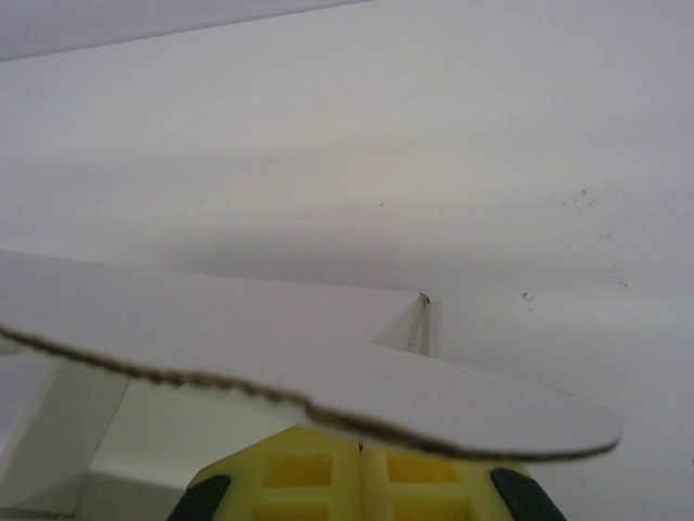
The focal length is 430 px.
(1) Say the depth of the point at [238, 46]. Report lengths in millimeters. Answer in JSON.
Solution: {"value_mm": 404}
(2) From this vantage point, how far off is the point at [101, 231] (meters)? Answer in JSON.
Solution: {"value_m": 0.285}
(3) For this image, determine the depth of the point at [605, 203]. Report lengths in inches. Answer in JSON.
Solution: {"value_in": 8.6}
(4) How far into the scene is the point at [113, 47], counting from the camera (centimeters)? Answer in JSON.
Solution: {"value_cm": 46.5}
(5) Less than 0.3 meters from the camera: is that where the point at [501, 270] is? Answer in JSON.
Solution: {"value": true}
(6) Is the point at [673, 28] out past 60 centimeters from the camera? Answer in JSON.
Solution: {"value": false}
